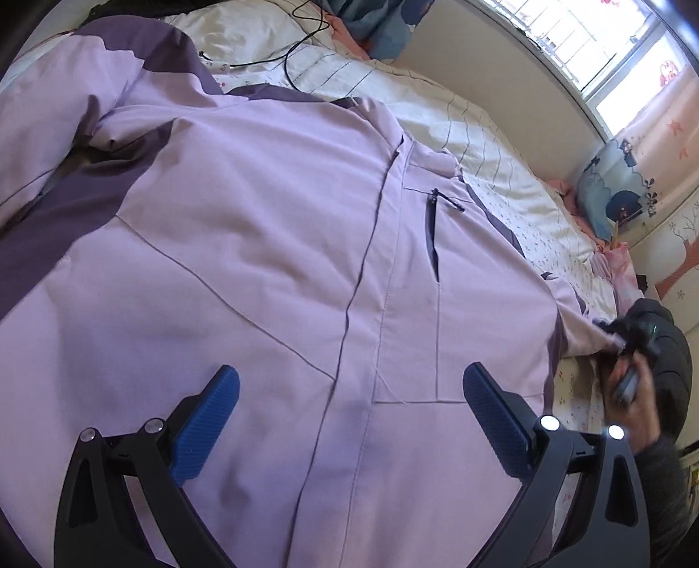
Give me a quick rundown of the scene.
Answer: A big lilac jacket with dark purple trim is spread out on a bed over pale bedding. Two black gripper fingers with blue pads come in from the bottom, and a hand in a dark sleeve holds another dark device at the right. There's a bright window and a printed curtain at the upper right.
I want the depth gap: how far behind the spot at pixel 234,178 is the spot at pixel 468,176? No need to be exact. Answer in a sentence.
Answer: The offset in depth of the spot at pixel 468,176 relative to the spot at pixel 234,178 is 33 cm.
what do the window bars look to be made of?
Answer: Metal, by the look of it
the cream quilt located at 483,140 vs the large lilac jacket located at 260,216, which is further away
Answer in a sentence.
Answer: Between the cream quilt located at 483,140 and the large lilac jacket located at 260,216, the one lying at greater depth is the cream quilt.
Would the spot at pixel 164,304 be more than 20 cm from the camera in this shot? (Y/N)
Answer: N
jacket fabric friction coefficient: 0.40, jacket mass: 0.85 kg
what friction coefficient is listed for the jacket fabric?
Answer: 0.40
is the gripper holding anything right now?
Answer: No, its jaws are open and empty
